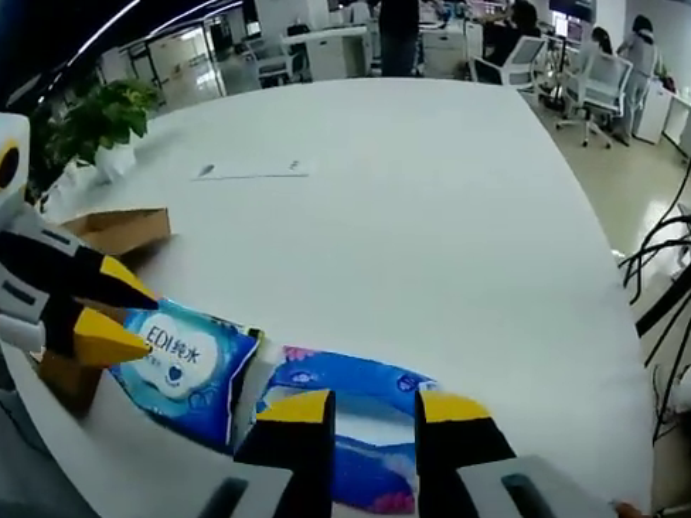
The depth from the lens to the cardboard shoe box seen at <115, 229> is 29.5cm.
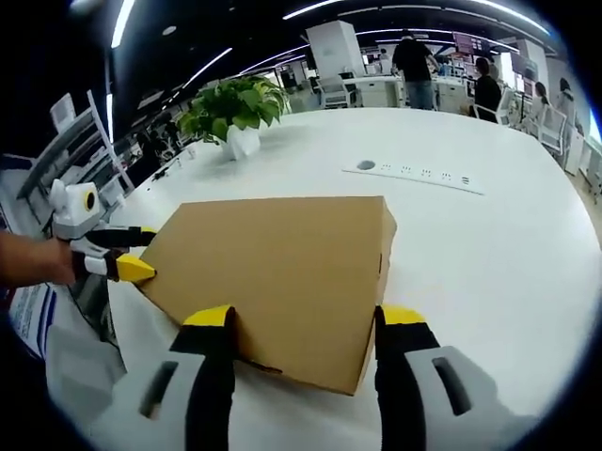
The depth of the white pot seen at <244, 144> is 63.4cm.
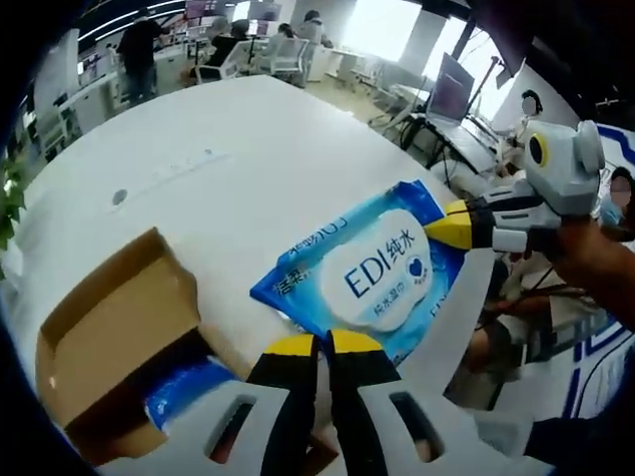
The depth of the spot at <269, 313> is 23.9cm.
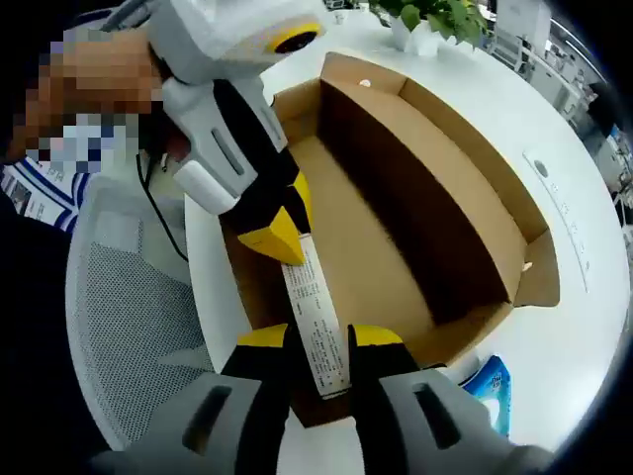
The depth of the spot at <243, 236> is 10.8cm.
